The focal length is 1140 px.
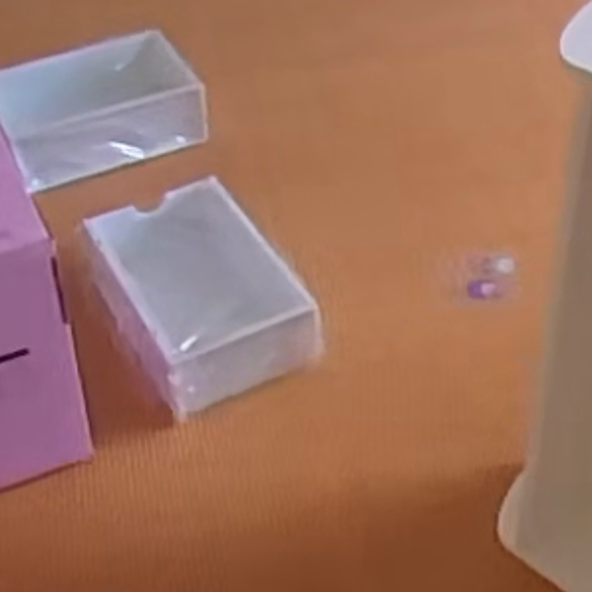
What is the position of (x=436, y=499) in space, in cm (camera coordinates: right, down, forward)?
(9.8, 14.2, 79.5)

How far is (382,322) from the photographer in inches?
36.06

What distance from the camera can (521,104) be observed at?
1.124m

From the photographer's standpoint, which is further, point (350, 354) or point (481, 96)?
point (481, 96)

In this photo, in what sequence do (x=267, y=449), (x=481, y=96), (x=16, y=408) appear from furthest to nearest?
1. (x=481, y=96)
2. (x=267, y=449)
3. (x=16, y=408)

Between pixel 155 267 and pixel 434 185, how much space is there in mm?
327

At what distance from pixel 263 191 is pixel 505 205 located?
233 mm

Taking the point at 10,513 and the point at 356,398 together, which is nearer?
the point at 10,513

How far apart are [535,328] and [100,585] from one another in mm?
392

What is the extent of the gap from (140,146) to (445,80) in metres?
0.314

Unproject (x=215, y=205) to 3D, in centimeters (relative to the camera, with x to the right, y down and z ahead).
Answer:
(-6.5, -7.3, 92.8)

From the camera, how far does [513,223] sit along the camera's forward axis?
1083mm

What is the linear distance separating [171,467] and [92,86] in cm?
42.4

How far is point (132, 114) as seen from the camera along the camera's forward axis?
1.058 meters

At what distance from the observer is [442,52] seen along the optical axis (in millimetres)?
1198

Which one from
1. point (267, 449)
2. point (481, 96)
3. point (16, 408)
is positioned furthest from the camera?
point (481, 96)

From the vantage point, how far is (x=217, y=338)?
32.35 inches

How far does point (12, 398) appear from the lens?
2.424ft

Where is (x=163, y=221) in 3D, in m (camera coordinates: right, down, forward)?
(-0.106, -0.060, 0.919)

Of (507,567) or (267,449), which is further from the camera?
(267,449)

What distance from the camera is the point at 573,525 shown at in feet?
2.423

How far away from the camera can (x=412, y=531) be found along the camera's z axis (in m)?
0.772

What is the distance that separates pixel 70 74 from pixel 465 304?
442mm
